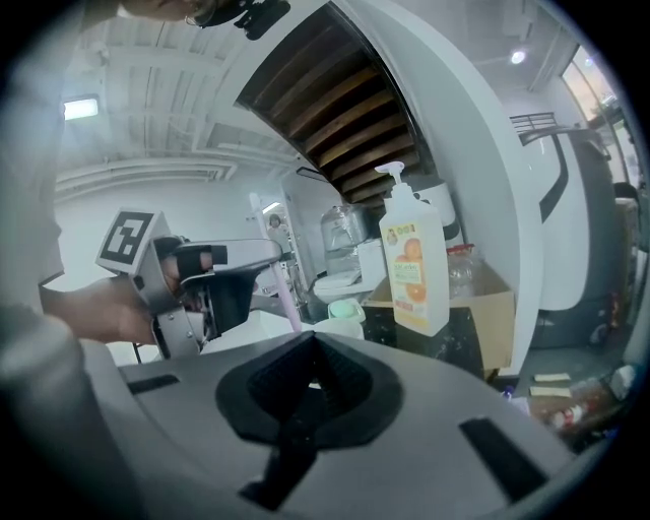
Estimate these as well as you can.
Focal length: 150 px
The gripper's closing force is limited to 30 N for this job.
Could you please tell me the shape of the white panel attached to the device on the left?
The white panel is square.

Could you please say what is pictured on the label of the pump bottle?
Orange fruit pictures

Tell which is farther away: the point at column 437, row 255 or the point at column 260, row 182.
The point at column 260, row 182.

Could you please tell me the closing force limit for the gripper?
30 N

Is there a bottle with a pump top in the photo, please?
Yes, there is.

